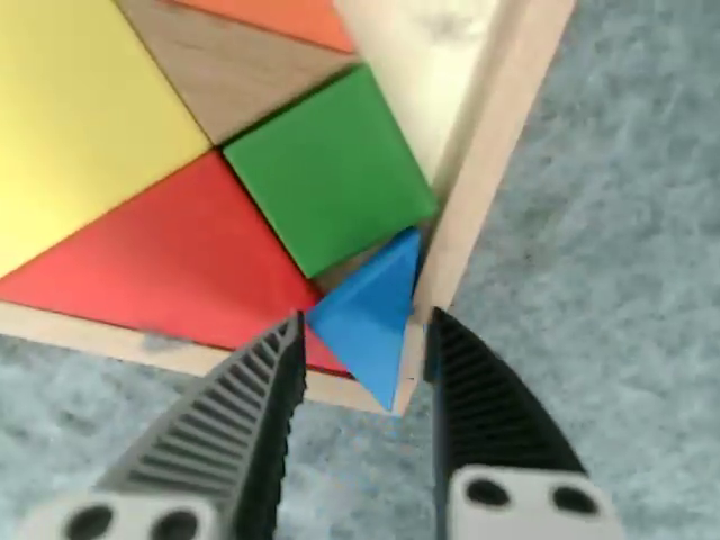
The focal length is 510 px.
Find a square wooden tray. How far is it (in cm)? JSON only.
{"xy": [483, 147], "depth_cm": 11.2}
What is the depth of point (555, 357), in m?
0.140
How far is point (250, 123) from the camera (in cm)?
10.7
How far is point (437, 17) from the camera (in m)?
0.106
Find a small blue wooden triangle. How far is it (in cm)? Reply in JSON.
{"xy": [368, 315], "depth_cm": 12.3}
